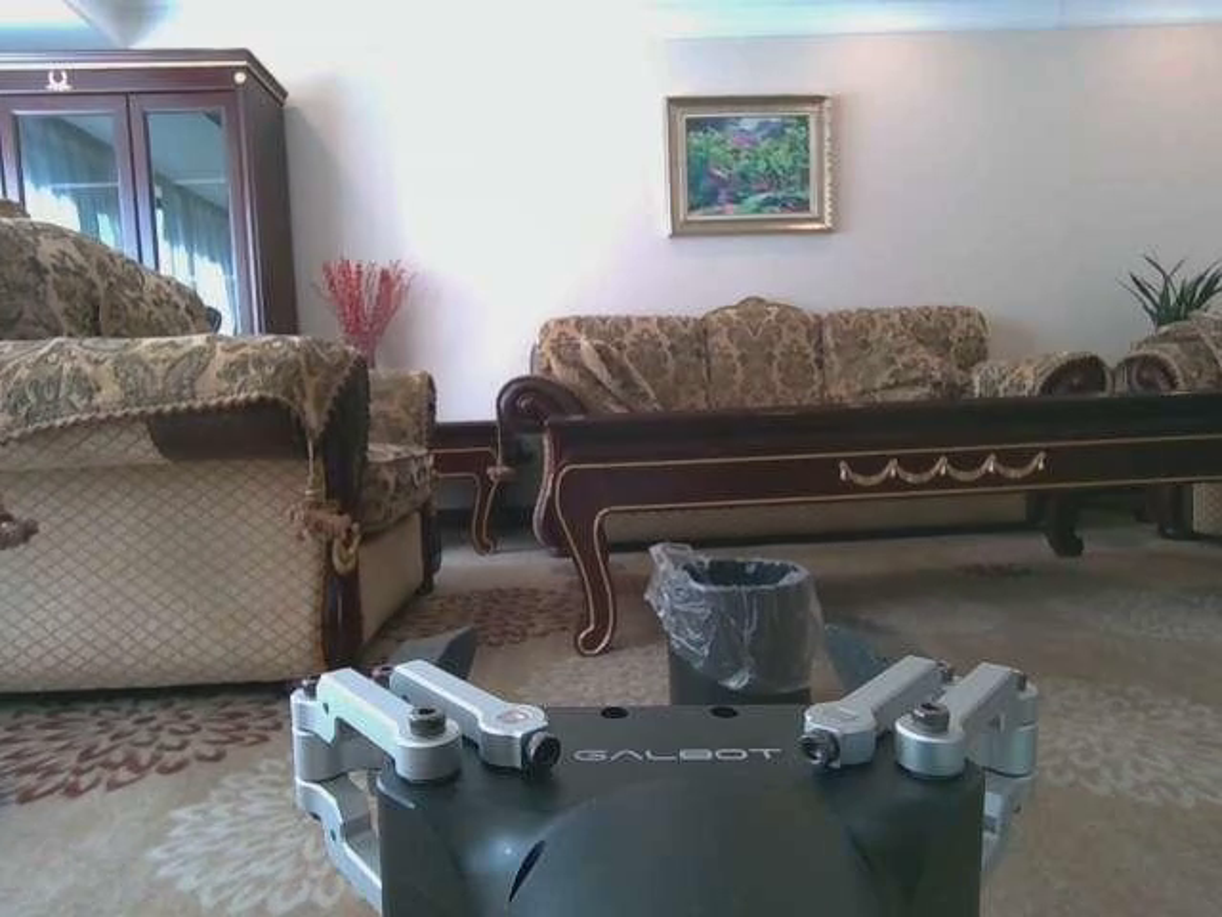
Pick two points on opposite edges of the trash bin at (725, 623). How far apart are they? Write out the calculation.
Real size ≈ 22.8 cm
Edge pixels: (663, 623), (820, 623)
Size in the image = 820 − 663 = 157 px
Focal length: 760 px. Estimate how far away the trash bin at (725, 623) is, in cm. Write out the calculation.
Depth = focal length × real size ÷ size in the image = 760 × 22.8 ÷ 157 = 110.4 cm
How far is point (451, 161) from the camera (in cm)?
357.8
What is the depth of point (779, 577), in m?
1.24
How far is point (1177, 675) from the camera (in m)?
1.34
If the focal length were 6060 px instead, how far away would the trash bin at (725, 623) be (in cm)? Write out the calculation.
Depth = focal length × real size ÷ size in the image = 6060 × 22.8 ÷ 157 = 880.1 cm
